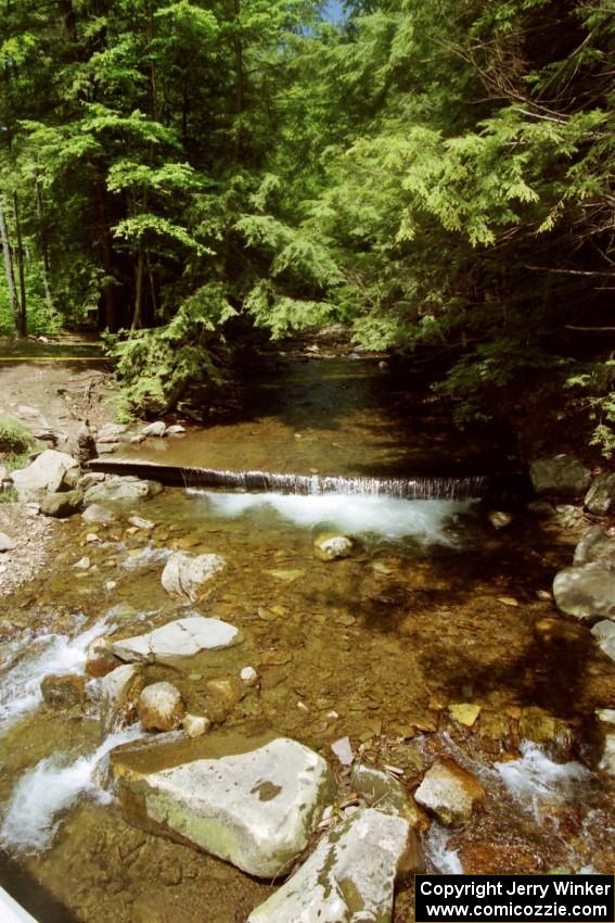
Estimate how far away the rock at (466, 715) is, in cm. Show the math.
Edges: (448, 709), (481, 709)
Actual span ≈ 30.2 cm
Apparent span = 481 - 448 = 33 px
Focal length ≈ 460 px
Distance = focal length · actual span / apparent span = 460 · 30.2 / 33 = 421.0 cm
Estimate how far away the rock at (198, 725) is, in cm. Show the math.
Edges: (182, 723), (210, 723)
Actual span ≈ 25.4 cm
Apparent span = 210 - 182 = 28 px
Distance = focal length · actual span / apparent span = 460 · 25.4 / 28 = 417.3 cm
